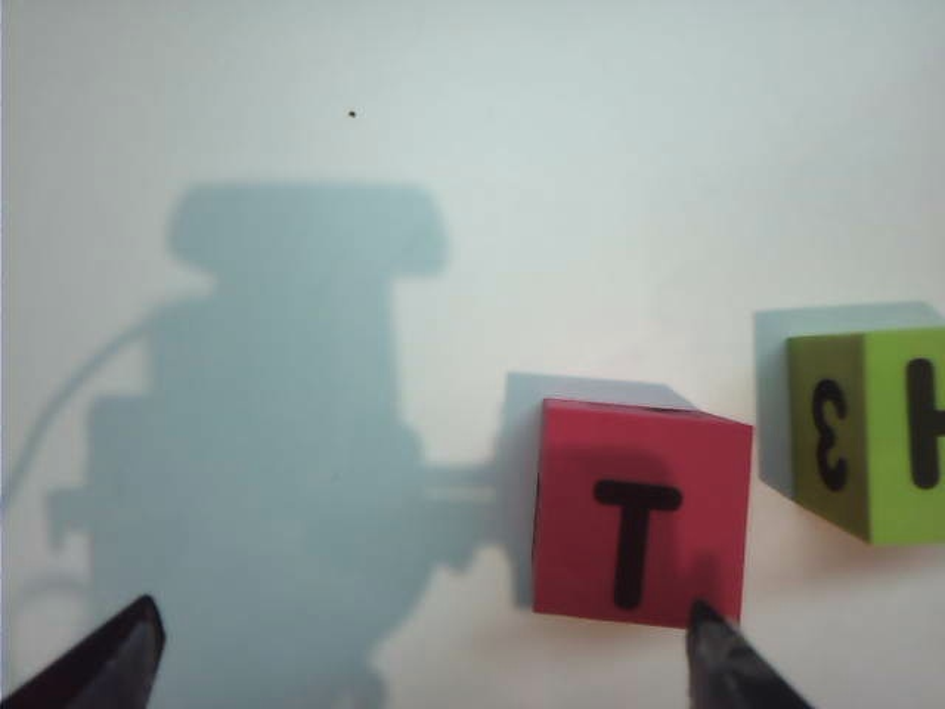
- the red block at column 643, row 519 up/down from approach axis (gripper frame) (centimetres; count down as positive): 3.2
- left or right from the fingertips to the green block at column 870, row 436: right
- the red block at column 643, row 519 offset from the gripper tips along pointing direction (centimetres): 5.7
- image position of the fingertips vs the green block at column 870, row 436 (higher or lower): lower
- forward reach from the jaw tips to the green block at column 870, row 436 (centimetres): 6.6
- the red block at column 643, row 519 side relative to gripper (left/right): right
